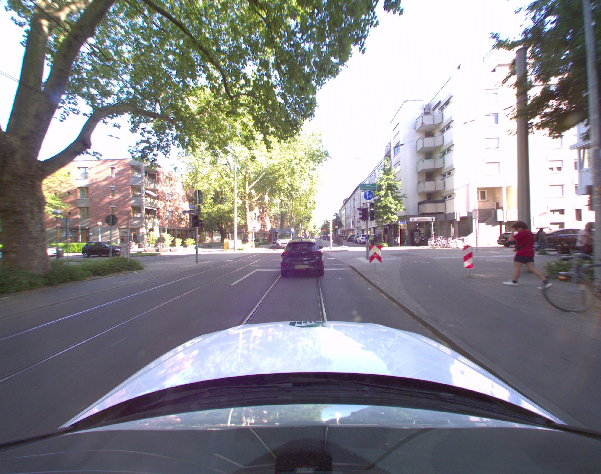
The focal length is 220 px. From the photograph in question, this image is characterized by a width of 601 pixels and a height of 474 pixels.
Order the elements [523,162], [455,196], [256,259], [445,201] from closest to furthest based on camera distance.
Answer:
1. [523,162]
2. [256,259]
3. [455,196]
4. [445,201]

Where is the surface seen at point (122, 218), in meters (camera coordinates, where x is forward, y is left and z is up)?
(33.68, 27.27, 2.51)

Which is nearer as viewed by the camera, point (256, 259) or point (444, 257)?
point (444, 257)

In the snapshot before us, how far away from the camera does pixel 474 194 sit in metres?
24.9

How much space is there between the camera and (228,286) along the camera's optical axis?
275 inches

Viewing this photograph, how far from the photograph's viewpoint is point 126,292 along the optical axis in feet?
22.6

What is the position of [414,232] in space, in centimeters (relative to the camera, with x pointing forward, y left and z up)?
(2835, -1385, 47)

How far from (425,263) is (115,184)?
4211 cm

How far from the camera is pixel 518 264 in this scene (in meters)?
5.91

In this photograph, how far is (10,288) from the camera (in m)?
6.46

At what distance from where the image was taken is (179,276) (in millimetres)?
9416

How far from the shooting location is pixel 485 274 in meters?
7.48

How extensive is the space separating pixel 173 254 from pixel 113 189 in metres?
19.7

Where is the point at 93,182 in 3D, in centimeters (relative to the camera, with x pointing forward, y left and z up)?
(3380, 3177, 791)

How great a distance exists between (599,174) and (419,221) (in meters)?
24.9

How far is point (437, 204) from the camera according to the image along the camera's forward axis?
89.5 ft

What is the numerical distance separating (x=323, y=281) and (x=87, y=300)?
6.61 m

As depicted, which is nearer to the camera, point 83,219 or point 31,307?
point 31,307

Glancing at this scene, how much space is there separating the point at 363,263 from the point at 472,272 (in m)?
4.84

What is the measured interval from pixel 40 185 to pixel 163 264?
7.48 meters

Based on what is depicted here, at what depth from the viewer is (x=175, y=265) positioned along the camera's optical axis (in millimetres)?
13614

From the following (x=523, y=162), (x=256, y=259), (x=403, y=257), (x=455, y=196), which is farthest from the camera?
(x=455, y=196)
